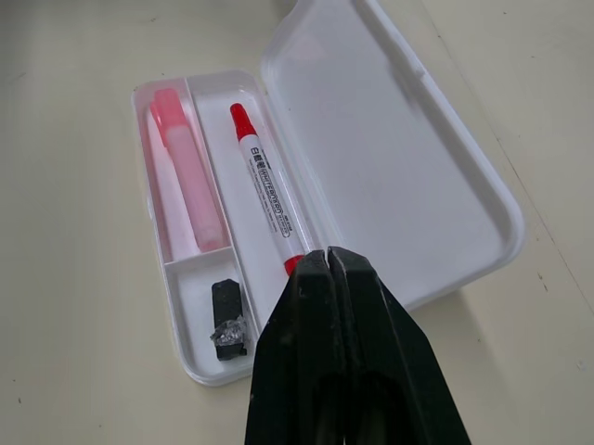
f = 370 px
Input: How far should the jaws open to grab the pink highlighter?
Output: ~1.7 cm.
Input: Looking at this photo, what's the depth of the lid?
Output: ~18.0 cm.
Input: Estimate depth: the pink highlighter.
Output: ~23.5 cm.
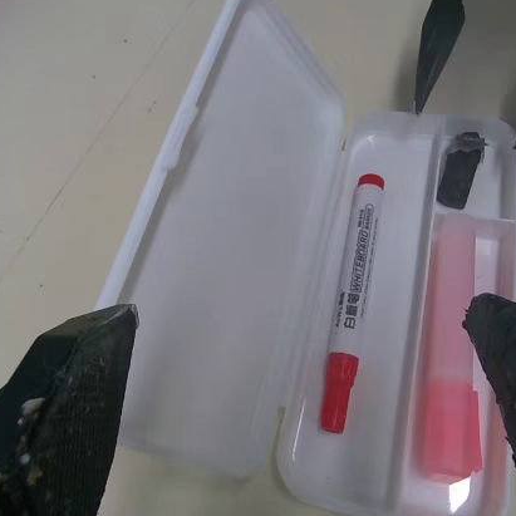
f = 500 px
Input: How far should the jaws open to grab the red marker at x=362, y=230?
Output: ~1.3 cm.
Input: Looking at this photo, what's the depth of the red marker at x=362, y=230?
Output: ~23.2 cm.
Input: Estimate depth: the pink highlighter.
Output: ~18.5 cm.
